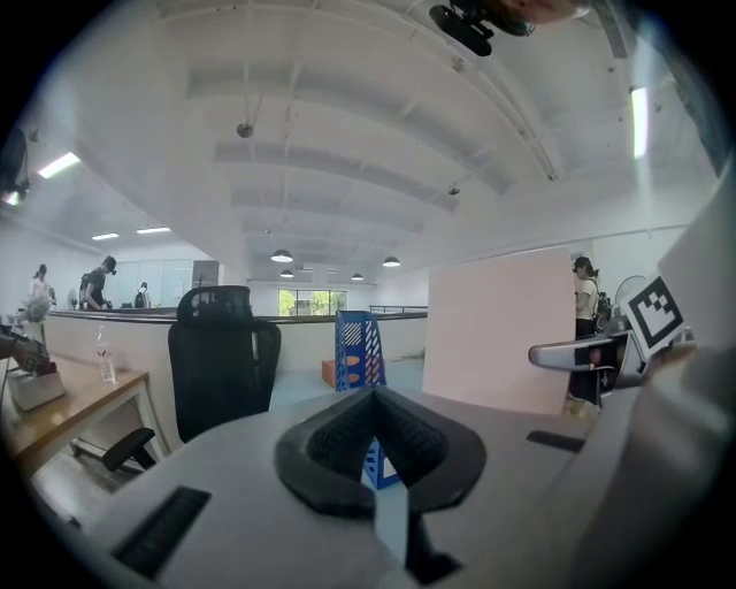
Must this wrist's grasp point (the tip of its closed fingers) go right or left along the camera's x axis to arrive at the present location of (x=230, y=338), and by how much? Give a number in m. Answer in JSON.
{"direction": "left", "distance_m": 0.556}

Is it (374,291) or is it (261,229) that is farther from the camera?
(374,291)

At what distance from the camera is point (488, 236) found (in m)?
3.265

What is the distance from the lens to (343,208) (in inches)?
158.35

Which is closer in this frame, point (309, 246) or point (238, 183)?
point (238, 183)

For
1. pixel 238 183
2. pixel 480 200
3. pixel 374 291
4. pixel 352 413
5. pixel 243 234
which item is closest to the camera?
pixel 352 413

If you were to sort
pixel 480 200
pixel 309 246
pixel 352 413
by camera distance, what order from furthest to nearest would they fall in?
pixel 309 246 > pixel 480 200 > pixel 352 413

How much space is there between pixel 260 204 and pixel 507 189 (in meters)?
5.462

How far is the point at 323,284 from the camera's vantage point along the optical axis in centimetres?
584.7

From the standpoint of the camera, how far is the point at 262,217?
3.838m

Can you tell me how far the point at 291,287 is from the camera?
5.578 metres

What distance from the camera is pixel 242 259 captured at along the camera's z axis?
4763 millimetres

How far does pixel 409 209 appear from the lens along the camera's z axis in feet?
13.495

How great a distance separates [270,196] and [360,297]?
4.232 m

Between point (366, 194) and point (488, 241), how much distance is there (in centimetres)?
288.6

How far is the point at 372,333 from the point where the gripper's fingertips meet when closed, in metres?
0.322

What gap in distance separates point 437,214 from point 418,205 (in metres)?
0.726

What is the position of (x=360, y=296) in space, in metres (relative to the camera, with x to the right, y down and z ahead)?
(-0.368, -0.034, 6.295)

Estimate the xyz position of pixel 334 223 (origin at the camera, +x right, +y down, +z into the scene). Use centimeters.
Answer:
(-99.8, -201.0, 448.7)

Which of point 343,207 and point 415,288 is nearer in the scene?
point 343,207

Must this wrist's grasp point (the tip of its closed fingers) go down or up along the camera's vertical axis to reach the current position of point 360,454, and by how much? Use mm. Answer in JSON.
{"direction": "down", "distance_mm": 41}

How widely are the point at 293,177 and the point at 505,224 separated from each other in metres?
4.381

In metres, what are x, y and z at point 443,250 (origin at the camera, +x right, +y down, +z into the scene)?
(1.919, -1.244, 4.317)

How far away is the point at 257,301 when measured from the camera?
204.58 inches

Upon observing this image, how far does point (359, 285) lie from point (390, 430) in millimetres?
6209

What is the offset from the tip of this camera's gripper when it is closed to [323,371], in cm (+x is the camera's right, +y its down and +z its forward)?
(-20.7, 26.1, 58.4)

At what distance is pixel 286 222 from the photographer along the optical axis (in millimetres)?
4173
